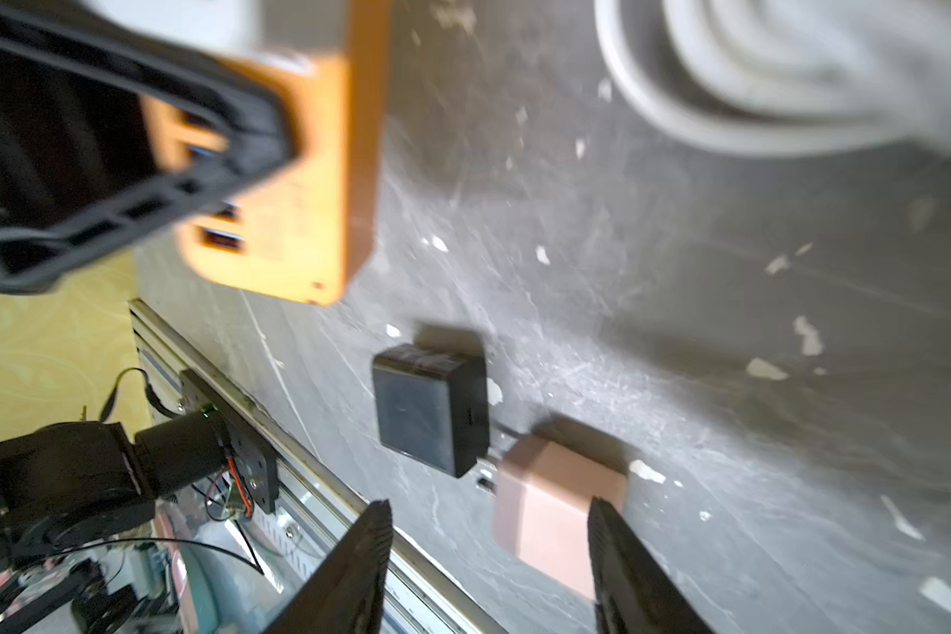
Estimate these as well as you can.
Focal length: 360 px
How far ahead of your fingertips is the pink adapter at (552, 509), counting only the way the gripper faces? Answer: 2.3cm from the fingertips.
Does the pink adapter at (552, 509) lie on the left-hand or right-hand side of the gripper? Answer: For the pink adapter at (552, 509), it's right.
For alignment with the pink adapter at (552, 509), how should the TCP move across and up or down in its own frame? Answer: It's 2.5cm right and 2.6cm down in the gripper's frame.
